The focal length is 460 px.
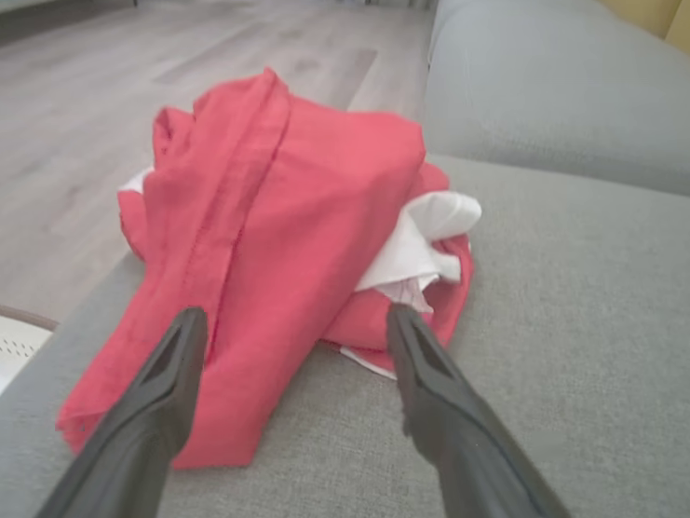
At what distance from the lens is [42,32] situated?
2.024m

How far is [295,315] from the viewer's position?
0.186 m

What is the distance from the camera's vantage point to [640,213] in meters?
0.371

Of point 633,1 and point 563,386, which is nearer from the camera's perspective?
point 563,386

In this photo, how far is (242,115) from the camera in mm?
222

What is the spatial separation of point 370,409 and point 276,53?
2.142 m

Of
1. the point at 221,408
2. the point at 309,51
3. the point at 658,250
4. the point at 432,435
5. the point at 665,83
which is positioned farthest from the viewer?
the point at 309,51

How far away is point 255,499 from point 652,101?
0.760 m

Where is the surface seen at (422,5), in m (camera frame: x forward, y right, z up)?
(3.428, 0.552, 1.840)

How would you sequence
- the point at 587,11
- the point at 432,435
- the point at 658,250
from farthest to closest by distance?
the point at 587,11 > the point at 658,250 > the point at 432,435

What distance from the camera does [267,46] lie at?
7.103 ft

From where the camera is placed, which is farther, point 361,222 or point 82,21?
point 82,21

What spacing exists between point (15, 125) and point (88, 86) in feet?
1.225

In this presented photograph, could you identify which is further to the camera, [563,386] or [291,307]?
[563,386]

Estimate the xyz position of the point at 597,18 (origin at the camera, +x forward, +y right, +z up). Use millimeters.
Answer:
(1369, 708, 679)

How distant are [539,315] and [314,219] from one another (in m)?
0.139

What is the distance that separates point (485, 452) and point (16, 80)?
78.42 inches

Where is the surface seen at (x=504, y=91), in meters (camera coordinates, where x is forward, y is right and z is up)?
(0.696, 0.229, 0.242)

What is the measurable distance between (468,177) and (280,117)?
0.219 meters

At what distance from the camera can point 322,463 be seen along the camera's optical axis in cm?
18.0

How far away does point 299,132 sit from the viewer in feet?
0.761

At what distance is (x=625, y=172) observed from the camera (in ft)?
1.913

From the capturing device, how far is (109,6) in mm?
2580
